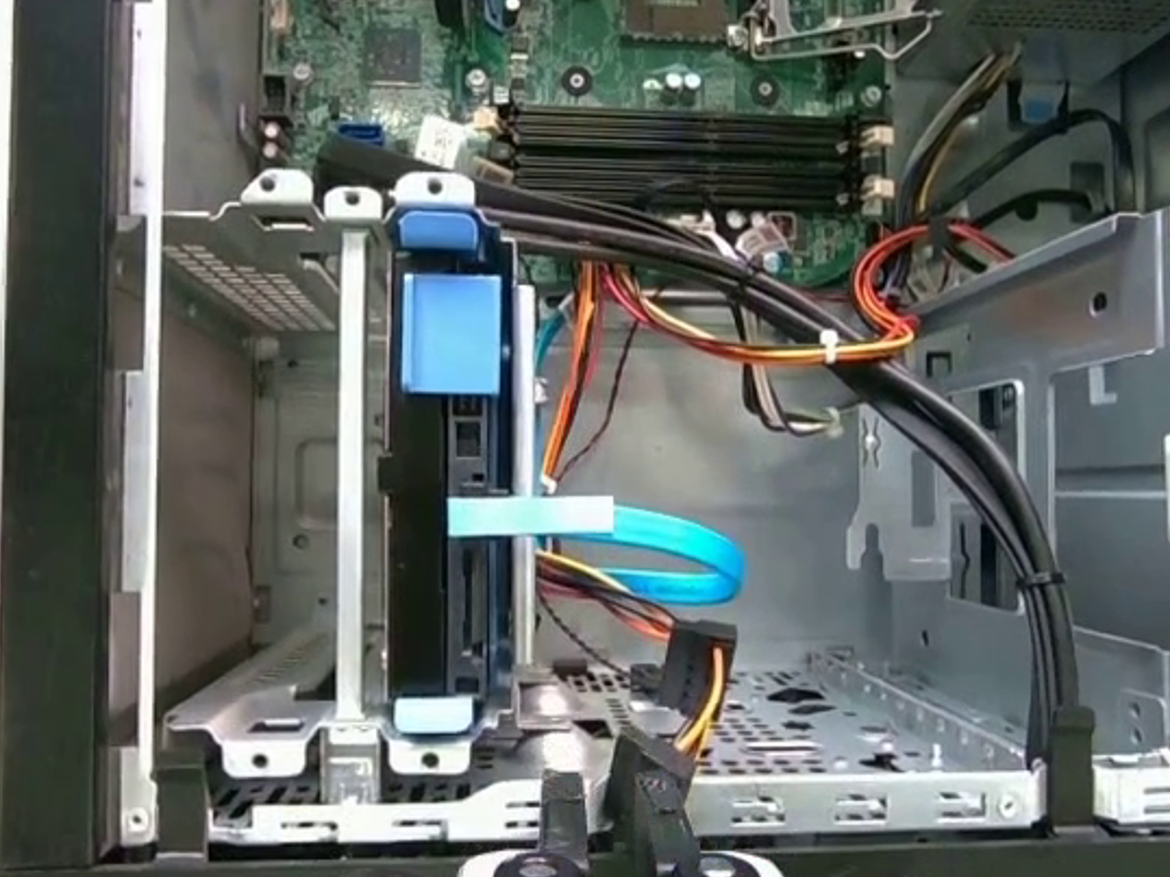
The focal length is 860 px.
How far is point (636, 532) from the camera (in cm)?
18.1
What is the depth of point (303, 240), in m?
0.211
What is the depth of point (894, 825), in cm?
18.0
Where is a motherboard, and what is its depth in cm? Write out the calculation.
Position in the image: (612, 51)
Edge pixels: (264, 109), (886, 109)
Apparent size = 886 - 264 = 622 px
Actual size: about 24.3 cm
Distance from the camera = focal length * actual size / apparent size = 860 * 24.3 / 622 = 33.6 cm
